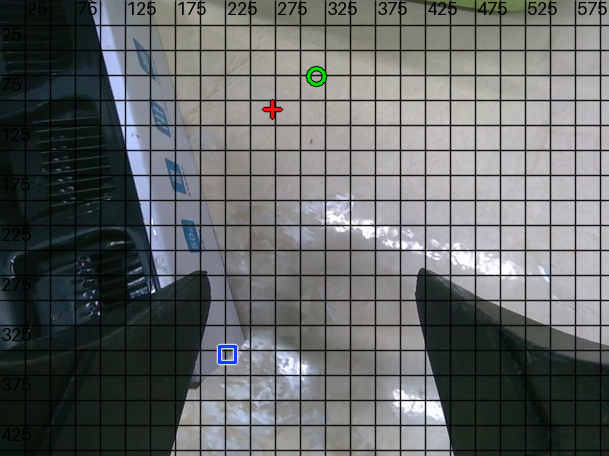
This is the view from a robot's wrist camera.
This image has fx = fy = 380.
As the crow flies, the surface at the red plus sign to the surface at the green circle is 1.2 in.
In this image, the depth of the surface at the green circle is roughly 8.1 in.
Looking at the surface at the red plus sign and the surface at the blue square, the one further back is the surface at the red plus sign.
